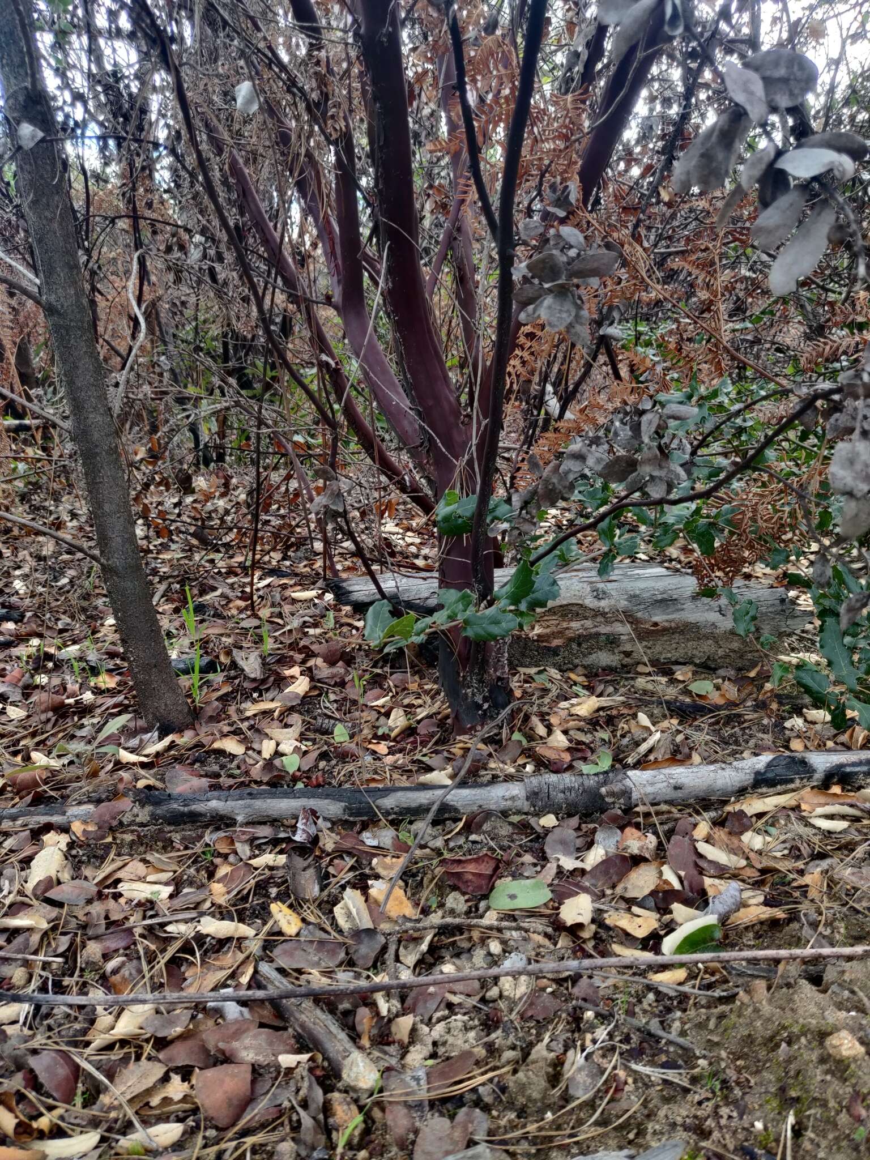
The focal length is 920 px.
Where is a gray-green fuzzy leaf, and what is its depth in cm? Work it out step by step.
Pixel: (803, 251)
Edge pixels: (775, 294), (832, 205)
Apparent size = sqrt((832 - 775)^2 + (294 - 205)^2) = 106 px
Actual size: about 6.7 cm
Distance = focal length * actual size / apparent size = 920 * 6.7 / 106 = 58.2 cm
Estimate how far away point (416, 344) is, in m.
1.135
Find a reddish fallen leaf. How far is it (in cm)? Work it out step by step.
Pixel: (401, 1107)
Edge pixels: (400, 1072), (402, 1154)
Apparent size = sqrt((402 - 400)^2 + (1154 - 1072)^2) = 82 px
Actual size: about 6.6 cm
Distance = focal length * actual size / apparent size = 920 * 6.6 / 82 = 74.0 cm
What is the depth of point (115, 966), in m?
0.869
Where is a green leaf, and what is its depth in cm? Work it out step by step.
Pixel: (837, 655)
Edge pixels: (825, 619), (854, 691)
Apparent size = sqrt((854 - 825)^2 + (691 - 619)^2) = 78 px
Actual size: about 8.3 cm
Distance = focal length * actual size / apparent size = 920 * 8.3 / 78 = 97.9 cm
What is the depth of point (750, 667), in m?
1.308
